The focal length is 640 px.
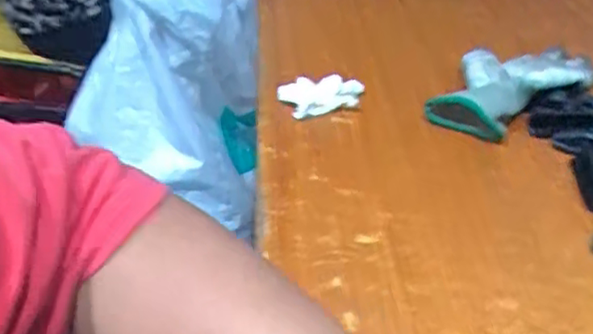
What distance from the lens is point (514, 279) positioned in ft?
1.320

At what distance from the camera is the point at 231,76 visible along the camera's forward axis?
2.621 ft

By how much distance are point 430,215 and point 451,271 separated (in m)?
0.061

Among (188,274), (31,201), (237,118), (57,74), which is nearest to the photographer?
(31,201)

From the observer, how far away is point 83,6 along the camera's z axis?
1.060 meters

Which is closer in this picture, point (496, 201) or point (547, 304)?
point (547, 304)

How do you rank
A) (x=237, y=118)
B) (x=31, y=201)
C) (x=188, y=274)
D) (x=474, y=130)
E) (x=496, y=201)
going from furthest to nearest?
1. (x=237, y=118)
2. (x=474, y=130)
3. (x=496, y=201)
4. (x=188, y=274)
5. (x=31, y=201)

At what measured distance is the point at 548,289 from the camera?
1.295ft

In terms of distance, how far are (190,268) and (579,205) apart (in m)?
0.320

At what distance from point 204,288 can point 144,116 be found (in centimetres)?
57.9

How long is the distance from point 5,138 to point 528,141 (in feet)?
1.428

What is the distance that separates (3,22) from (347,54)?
63.3 cm

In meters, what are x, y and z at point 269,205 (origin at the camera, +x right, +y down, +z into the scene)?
(-0.019, 0.027, 0.460)

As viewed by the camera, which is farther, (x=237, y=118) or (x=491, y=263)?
(x=237, y=118)

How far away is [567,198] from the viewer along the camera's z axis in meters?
0.481

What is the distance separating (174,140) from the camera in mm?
835

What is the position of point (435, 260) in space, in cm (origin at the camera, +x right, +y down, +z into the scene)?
(9.0, 6.1, 41.6)

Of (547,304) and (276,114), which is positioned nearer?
(547,304)

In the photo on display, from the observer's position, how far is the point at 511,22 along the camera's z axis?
2.551 ft

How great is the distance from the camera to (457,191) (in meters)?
0.487

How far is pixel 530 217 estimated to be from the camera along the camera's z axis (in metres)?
0.462

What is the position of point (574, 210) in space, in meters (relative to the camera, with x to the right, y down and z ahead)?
(0.204, 0.032, 0.468)

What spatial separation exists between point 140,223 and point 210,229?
33mm
